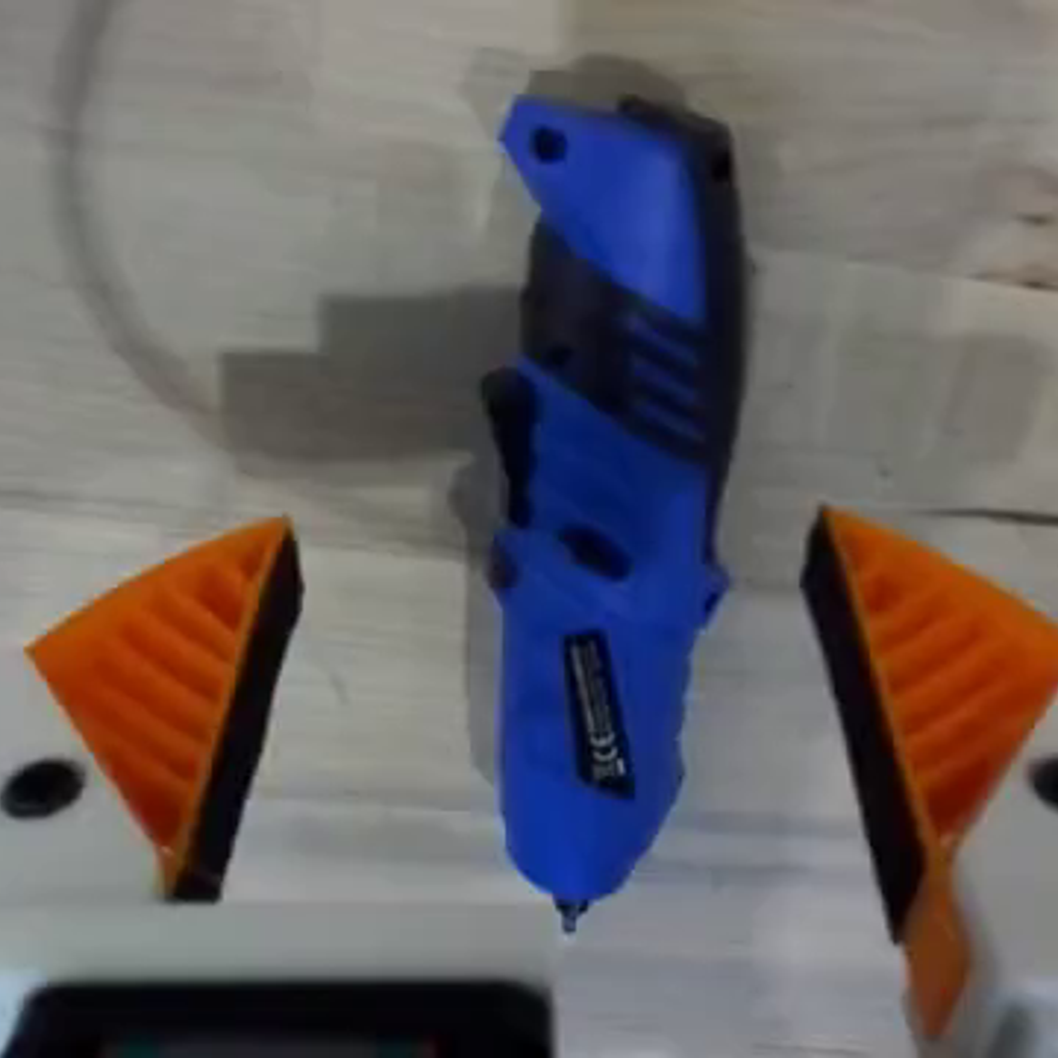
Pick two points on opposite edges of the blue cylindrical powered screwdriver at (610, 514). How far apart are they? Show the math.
True size ≈ 4.5 cm
Opposite edges: (506, 507), (715, 522)
Size in pixels = √((715 − 506)² + (522 − 507)²) = 210 px
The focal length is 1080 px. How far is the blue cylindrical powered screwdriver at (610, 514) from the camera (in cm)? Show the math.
Distance from the camera = focal length × true size / size in pixels = 1080 × 4.5 / 210 = 23.1 cm
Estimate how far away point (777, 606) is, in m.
0.29
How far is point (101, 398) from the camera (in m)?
0.25
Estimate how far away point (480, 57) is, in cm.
21.7
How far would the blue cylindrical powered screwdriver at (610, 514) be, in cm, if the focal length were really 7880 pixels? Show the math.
Distance from the camera = focal length × true size / size in pixels = 7880 × 4.5 / 210 = 168.9 cm
